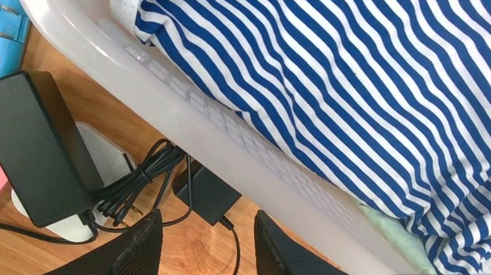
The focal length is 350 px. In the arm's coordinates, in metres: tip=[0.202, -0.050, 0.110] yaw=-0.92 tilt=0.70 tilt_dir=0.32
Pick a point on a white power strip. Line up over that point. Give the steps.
White power strip: pixel (106, 151)
Where the gripper would land: (181, 178)
Offset right in the picture ~ -0.044 m
Offset up in the picture ~ 0.018 m
Picture right, in the arm's axes = (cos(yaw), sin(yaw)) = (cos(-0.92), sin(-0.92)) = (0.606, -0.796)
Picture up, in the arm's axes = (-sin(yaw), cos(yaw)) = (0.796, 0.606)
Move = offset right * picture right + offset up * picture up = -0.044 * (0.606, -0.796) + 0.018 * (0.796, 0.606) = (-0.012, 0.046) m
Goal = tip + move = (0.202, -0.050) + (-0.012, 0.046) = (0.190, -0.004) m
Length of the move = sqrt((-0.012)**2 + 0.046**2) = 0.048 m
Lined up already (within 0.02 m)? 0.048 >= 0.02, so no
